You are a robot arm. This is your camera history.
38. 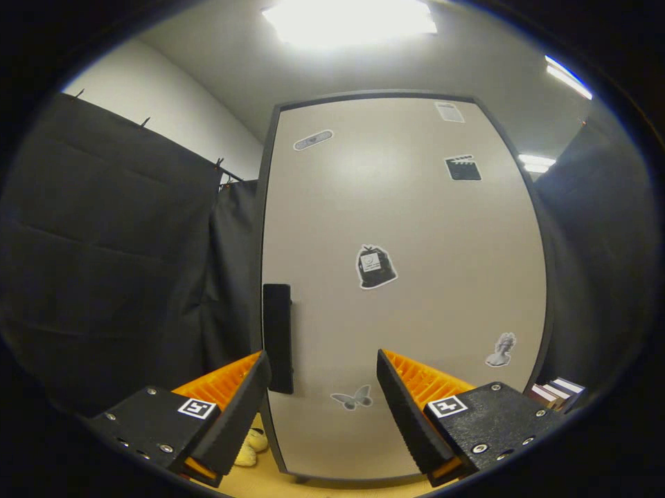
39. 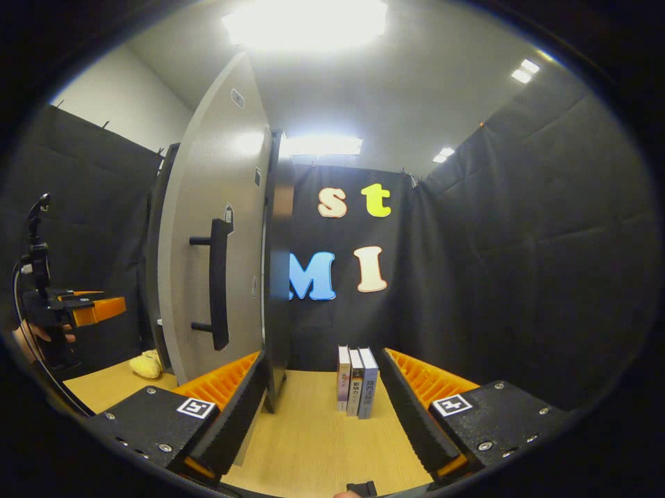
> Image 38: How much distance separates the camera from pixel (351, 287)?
10.0 inches
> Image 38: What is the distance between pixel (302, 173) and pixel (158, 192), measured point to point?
42.0 inches
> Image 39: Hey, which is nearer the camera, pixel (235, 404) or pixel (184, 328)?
pixel (235, 404)
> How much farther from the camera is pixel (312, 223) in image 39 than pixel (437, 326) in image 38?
42.6 inches
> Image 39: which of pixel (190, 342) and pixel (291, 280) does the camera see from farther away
pixel (291, 280)
